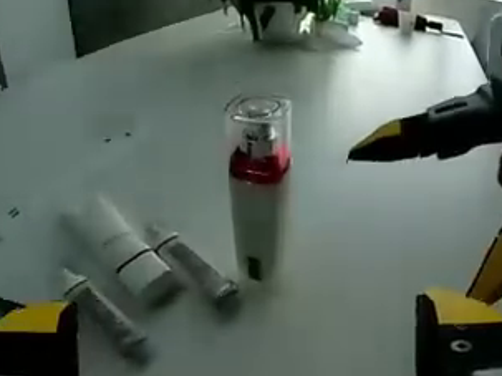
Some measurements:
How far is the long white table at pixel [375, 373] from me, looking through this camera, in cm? roughly 20.5 cm
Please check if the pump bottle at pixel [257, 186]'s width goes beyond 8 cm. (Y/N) N
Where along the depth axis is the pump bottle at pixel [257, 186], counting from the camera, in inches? roughly 9.1 in
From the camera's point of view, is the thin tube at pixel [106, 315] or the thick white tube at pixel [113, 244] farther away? the thick white tube
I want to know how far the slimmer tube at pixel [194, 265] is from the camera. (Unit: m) roughly 0.280 m
